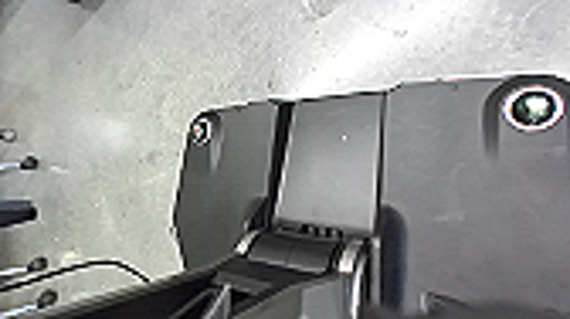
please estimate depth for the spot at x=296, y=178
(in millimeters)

553 millimeters

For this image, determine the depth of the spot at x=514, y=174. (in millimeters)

376 millimeters

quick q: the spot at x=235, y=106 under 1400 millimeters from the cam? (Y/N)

Y

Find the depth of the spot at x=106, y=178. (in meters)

1.300 meters

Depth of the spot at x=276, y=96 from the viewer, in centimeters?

89.9 centimeters

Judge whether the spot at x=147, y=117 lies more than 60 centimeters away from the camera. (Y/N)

Y

